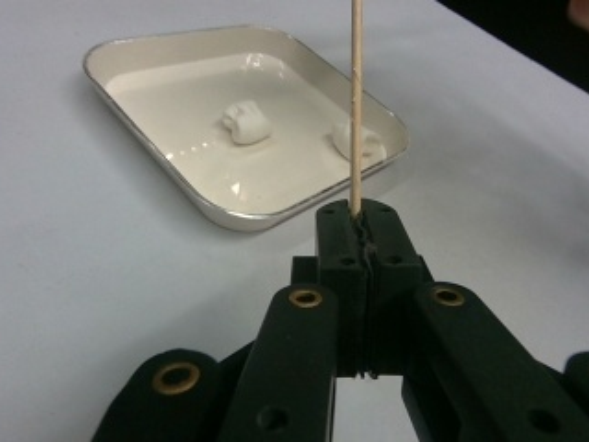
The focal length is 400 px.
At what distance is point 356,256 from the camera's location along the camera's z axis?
81 millimetres

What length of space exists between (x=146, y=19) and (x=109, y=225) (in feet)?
0.64

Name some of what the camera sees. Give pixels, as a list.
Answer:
- thin wooden skewer [356, 111]

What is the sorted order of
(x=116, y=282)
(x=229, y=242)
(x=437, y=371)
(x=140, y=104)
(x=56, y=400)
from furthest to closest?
(x=140, y=104)
(x=229, y=242)
(x=116, y=282)
(x=56, y=400)
(x=437, y=371)

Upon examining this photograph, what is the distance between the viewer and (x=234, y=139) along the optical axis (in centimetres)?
22.6

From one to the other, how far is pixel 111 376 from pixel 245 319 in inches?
2.01

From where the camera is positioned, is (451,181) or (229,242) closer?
(229,242)

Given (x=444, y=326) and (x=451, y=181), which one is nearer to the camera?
(x=444, y=326)

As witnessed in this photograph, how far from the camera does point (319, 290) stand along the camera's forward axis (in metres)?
0.07

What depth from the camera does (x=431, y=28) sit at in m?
0.44

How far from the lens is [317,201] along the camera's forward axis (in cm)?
20.5

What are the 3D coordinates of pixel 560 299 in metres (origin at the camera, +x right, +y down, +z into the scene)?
(0.149, 0.044, 0.215)

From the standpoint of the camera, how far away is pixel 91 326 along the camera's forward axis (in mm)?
147

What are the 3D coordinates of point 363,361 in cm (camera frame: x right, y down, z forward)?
(1.4, 2.9, 8.1)

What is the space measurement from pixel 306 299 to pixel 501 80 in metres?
0.42

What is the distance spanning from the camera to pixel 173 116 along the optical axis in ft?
0.76

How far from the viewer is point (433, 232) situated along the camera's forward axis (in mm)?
224

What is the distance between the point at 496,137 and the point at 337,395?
10.23 inches
